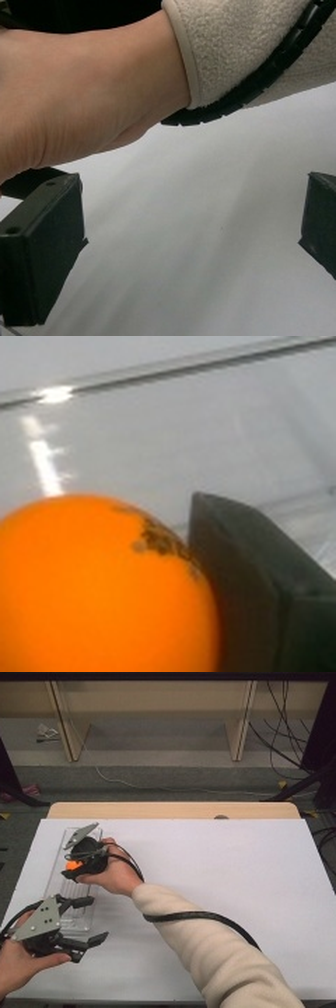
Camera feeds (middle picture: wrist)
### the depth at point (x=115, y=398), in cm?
About 22 centimeters

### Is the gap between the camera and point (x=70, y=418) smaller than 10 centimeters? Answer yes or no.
No

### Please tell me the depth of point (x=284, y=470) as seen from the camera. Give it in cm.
About 22 centimeters

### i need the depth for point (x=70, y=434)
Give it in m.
About 0.21 meters

